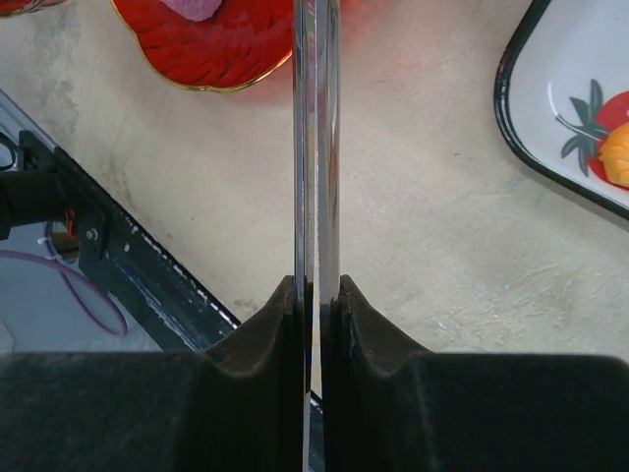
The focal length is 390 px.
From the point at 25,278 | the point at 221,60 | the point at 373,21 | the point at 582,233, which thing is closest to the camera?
the point at 582,233

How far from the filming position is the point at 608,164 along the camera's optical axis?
164 mm

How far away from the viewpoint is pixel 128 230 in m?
0.422

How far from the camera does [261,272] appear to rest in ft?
1.074

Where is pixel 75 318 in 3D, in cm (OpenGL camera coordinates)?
(-35.0, -10.9, -54.4)

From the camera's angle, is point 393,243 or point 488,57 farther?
point 393,243

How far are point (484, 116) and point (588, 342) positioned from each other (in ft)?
0.437

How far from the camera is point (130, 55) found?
352mm

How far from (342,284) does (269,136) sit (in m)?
0.189

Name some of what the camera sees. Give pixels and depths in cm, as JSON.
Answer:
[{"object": "stand", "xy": [211, 44], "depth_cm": 28.5}]

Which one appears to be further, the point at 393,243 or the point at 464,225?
the point at 393,243

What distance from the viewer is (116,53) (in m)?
0.363

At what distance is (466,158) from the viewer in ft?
0.709

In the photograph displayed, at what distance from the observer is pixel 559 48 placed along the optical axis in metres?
0.175

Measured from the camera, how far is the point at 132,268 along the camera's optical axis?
433mm

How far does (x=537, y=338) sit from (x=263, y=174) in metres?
0.215

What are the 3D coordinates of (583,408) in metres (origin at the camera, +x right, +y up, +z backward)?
(0.022, -0.014, -0.031)

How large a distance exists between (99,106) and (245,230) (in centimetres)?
22.5
